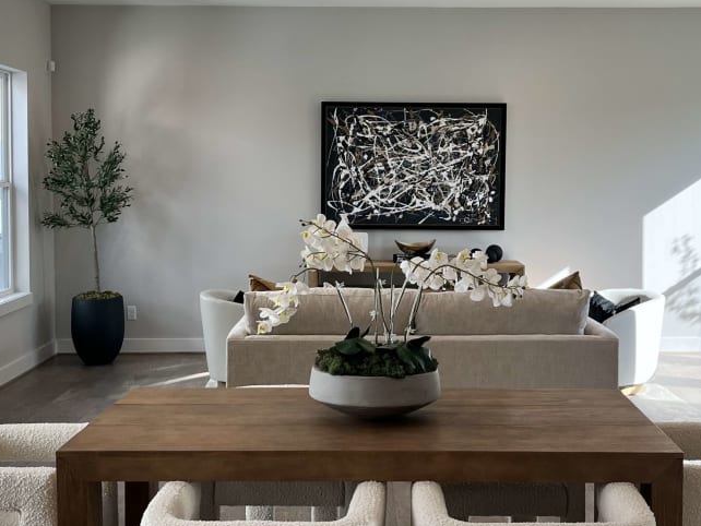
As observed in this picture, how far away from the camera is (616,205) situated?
24.7 ft

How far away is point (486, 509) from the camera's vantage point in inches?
119

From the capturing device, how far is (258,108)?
753cm

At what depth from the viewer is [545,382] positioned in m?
4.48

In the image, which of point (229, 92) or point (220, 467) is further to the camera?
point (229, 92)

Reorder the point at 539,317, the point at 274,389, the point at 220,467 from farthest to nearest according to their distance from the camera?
the point at 539,317 → the point at 274,389 → the point at 220,467

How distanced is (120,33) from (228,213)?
156 cm

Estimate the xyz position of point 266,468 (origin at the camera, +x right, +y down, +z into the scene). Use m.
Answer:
(-0.19, 0.48, 2.37)

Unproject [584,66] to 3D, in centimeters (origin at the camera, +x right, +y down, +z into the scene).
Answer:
(177, -148, 745)

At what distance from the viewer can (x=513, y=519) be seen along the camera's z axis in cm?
355

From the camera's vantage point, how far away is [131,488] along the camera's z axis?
120 inches

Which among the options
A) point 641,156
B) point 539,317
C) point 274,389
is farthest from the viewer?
point 641,156

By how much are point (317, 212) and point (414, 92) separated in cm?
118

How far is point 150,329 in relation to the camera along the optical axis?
7671 mm

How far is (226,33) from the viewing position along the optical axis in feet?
24.6

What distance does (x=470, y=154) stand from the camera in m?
7.50

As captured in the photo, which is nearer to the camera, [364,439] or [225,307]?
[364,439]

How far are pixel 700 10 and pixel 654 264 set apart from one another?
6.37 feet

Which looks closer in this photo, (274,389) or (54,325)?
(274,389)

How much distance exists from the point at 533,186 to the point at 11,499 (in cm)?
559

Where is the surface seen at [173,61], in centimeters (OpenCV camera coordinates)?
(-132, -151, 750)

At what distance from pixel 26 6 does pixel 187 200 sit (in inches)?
69.6

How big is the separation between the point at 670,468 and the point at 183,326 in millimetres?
5679
